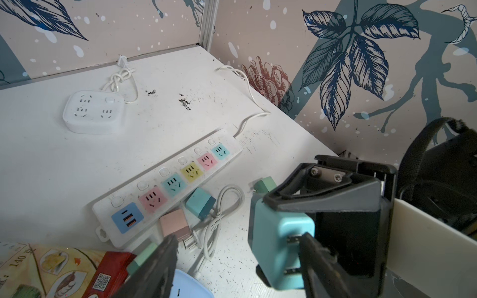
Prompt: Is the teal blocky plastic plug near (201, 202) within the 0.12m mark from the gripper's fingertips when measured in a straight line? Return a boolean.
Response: false

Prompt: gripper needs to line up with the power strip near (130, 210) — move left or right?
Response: left

